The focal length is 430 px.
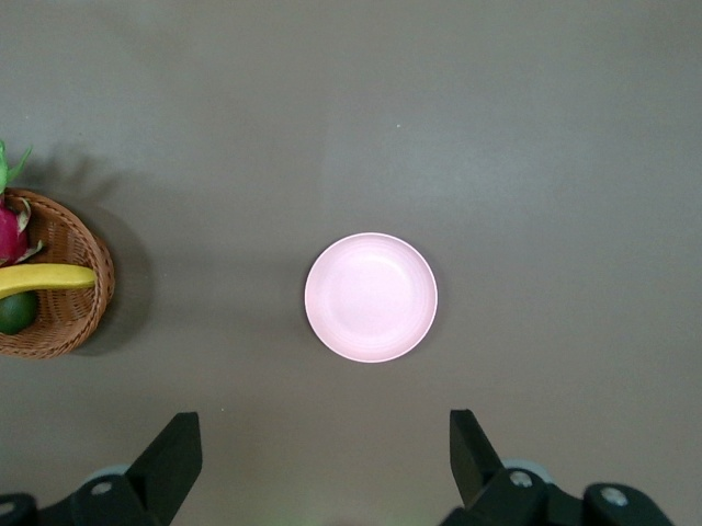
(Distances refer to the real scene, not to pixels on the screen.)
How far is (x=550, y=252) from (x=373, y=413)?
0.369m

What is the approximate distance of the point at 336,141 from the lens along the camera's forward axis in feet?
2.047

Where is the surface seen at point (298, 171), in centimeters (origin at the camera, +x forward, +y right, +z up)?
(63.2, -8.1, 13.9)

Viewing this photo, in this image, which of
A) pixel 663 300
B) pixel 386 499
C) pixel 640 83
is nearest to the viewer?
pixel 640 83

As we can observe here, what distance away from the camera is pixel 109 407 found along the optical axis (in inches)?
27.53

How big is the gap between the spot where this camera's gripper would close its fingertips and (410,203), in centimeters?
50.0

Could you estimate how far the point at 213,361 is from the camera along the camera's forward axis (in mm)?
680

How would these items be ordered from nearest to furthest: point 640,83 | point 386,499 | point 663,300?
point 640,83
point 663,300
point 386,499

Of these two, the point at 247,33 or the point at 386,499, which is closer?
the point at 247,33

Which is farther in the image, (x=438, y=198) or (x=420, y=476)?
(x=420, y=476)

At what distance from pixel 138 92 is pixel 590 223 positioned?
698mm

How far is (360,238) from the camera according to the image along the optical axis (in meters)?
0.629

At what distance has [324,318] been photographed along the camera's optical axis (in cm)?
64.9

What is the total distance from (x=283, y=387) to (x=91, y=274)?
13.25 inches

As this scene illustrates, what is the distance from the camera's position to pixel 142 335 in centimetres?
68.0

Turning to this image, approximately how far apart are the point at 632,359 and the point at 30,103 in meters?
0.998

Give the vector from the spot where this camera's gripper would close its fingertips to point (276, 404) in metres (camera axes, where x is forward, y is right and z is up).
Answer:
(0.521, -0.113, -0.167)

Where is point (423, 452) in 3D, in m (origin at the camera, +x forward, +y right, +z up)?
(0.682, 0.114, -0.303)

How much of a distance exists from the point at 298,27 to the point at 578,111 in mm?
418

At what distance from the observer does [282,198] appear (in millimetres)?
639

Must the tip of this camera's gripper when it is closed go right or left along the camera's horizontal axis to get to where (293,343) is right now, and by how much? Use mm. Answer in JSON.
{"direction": "left", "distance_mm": 84}

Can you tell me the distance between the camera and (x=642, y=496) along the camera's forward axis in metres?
0.096

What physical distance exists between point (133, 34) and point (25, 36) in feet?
0.534

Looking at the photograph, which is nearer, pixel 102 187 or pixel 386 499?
pixel 102 187

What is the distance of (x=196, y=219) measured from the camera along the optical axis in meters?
0.650

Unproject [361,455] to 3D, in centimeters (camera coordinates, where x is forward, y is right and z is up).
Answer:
(68.9, 1.3, -31.1)

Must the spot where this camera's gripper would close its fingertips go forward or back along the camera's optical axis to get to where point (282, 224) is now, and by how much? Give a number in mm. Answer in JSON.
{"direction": "forward", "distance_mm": 481}
